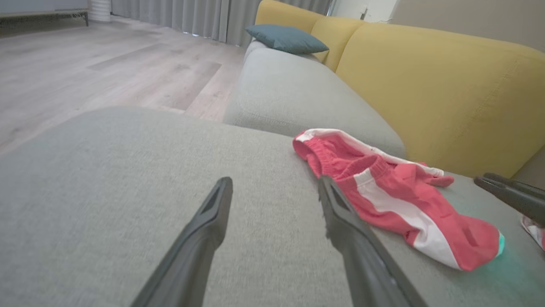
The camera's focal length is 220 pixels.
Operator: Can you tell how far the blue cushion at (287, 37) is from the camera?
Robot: 154.1 cm
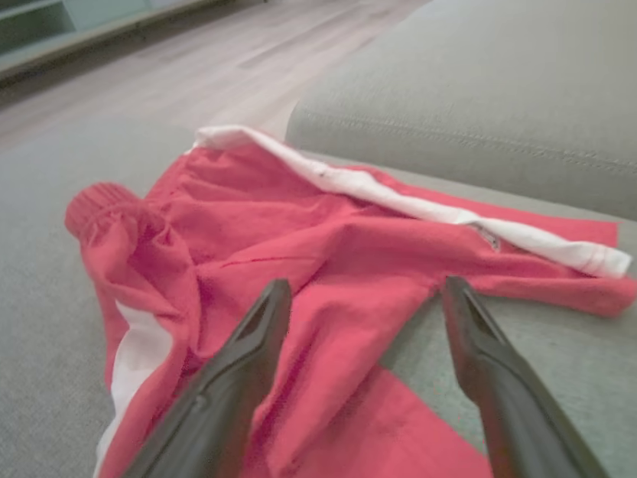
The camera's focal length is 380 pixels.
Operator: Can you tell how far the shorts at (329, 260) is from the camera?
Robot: 17.8 cm
